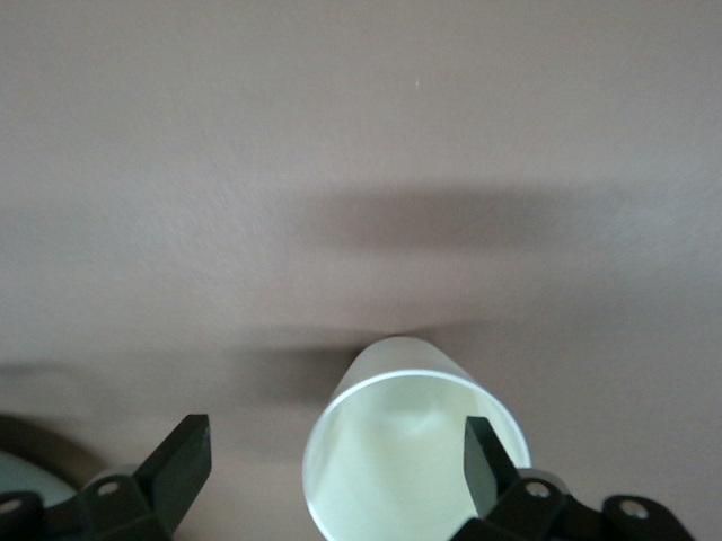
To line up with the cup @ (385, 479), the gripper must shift right.
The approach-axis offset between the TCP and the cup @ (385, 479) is 0.02 metres.
